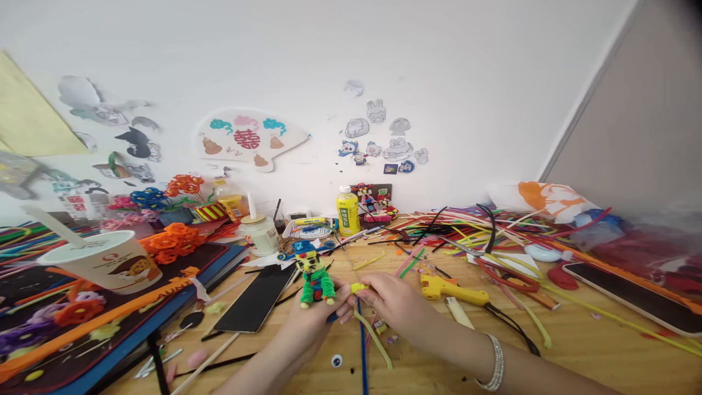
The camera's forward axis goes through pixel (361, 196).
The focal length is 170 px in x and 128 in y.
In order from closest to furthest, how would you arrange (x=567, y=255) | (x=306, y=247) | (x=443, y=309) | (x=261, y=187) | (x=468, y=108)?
(x=306, y=247), (x=443, y=309), (x=567, y=255), (x=468, y=108), (x=261, y=187)

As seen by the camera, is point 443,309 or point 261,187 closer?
point 443,309

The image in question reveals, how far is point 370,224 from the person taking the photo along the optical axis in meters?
0.55

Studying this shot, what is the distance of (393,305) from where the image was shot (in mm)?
198

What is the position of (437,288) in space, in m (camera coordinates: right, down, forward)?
(0.140, 0.225, 0.322)

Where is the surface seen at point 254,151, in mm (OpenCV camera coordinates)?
(-315, -178, 516)

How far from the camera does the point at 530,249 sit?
1.396 feet

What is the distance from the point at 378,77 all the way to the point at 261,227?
1.870ft

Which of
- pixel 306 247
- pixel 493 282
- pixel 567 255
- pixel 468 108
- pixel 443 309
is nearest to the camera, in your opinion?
pixel 306 247

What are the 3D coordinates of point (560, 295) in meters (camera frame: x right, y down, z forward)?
(0.365, 0.242, 0.322)

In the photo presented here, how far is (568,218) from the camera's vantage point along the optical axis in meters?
0.42

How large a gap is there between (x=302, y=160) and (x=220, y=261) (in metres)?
0.41

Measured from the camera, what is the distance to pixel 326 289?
0.692 feet

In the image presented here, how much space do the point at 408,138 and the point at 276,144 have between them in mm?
386

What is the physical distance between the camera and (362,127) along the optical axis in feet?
1.63

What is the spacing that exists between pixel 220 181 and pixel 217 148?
130 mm

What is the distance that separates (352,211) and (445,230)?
0.922ft

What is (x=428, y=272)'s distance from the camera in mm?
360

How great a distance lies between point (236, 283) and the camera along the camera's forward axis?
0.38m

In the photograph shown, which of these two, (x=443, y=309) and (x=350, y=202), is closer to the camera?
(x=443, y=309)

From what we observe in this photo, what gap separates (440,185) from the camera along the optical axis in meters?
0.60

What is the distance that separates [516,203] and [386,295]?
2.006ft

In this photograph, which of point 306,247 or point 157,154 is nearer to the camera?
point 306,247
